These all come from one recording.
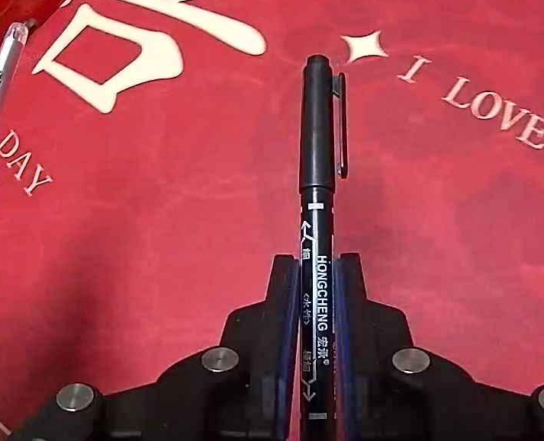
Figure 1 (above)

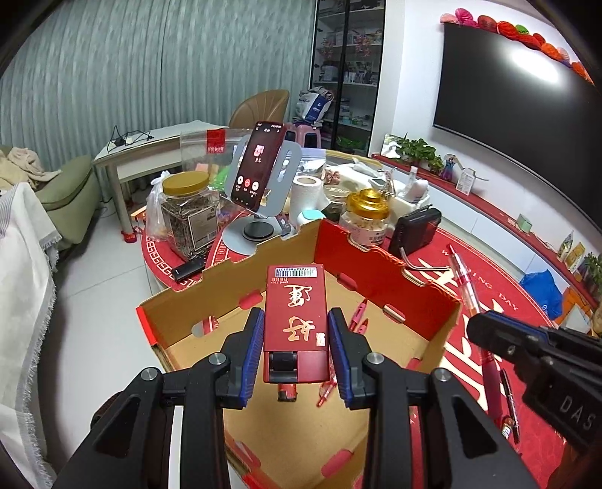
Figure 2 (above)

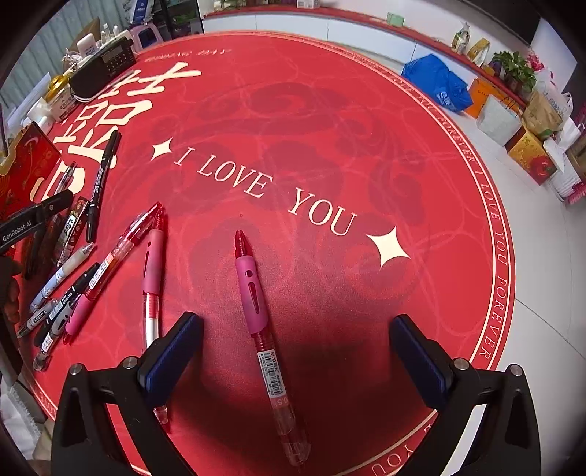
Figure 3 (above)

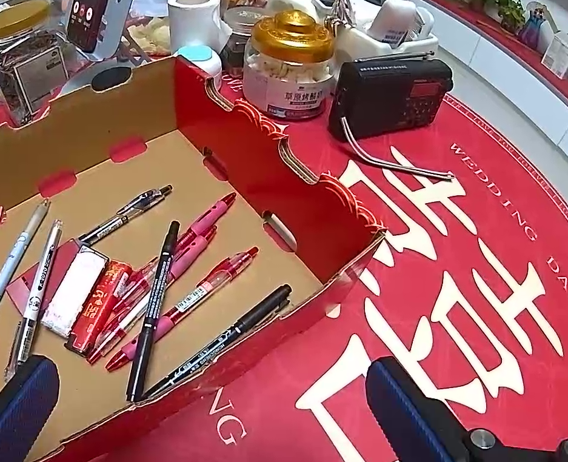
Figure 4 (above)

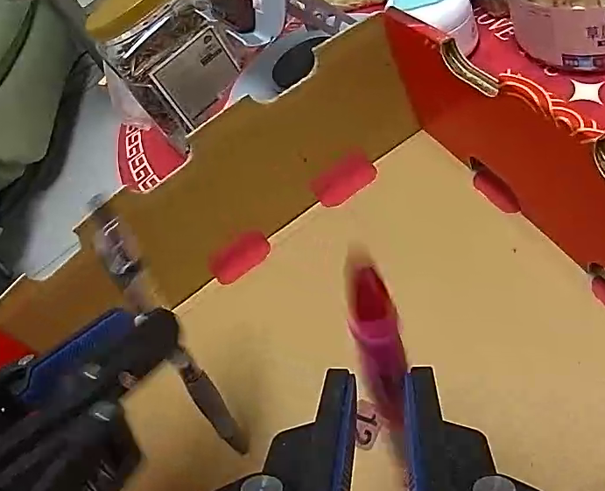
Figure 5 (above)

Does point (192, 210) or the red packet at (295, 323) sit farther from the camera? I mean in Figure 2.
Point (192, 210)
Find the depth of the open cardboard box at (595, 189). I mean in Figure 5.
~17.9 cm
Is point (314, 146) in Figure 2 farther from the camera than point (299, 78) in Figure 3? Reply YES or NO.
YES
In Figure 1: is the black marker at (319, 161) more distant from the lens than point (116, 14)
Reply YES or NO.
NO
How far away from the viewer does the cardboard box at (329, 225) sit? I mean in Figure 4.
~24.9 cm
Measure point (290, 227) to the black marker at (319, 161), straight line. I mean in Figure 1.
~8.0 cm
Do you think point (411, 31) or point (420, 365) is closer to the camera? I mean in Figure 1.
Point (420, 365)
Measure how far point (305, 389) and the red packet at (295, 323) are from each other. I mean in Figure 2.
~16.1 cm
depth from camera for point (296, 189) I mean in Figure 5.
~31.3 cm
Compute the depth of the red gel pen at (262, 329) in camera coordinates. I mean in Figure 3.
~10.3 cm
